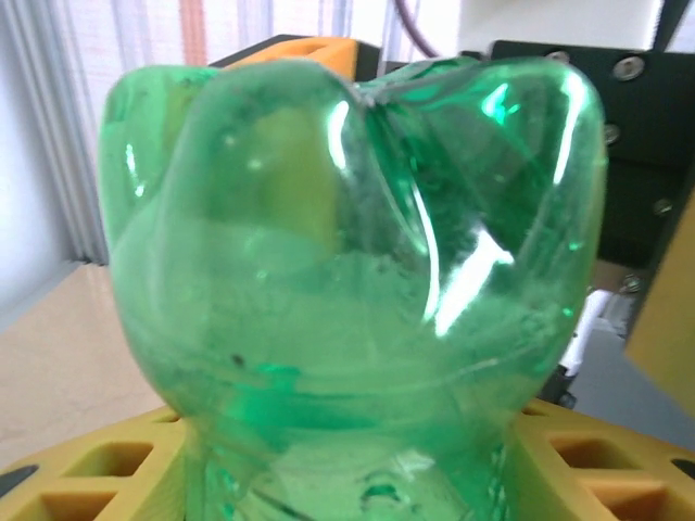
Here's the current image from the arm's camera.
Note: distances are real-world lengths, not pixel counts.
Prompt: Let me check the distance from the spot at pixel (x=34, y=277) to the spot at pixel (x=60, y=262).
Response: The Euclidean distance from the spot at pixel (x=34, y=277) to the spot at pixel (x=60, y=262) measures 6.8 cm.

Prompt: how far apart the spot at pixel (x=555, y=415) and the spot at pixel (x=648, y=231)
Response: The spot at pixel (x=555, y=415) and the spot at pixel (x=648, y=231) are 6.5 cm apart.

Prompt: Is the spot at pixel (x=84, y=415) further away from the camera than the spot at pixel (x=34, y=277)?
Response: No.

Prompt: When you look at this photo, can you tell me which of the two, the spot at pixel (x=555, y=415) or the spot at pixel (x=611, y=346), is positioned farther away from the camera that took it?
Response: Measured from the camera, the farther of the spot at pixel (x=555, y=415) and the spot at pixel (x=611, y=346) is the spot at pixel (x=611, y=346).

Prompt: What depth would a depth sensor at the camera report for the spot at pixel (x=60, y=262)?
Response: The camera sees the spot at pixel (x=60, y=262) at a depth of 86.3 cm.

